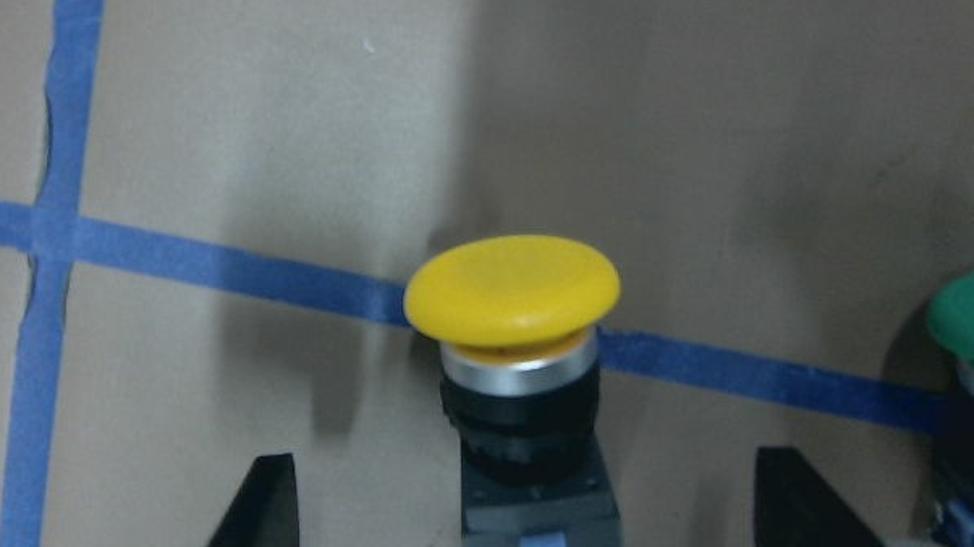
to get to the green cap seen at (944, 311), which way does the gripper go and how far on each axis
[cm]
right 8.4 cm, then up 3.6 cm, then back 0.6 cm

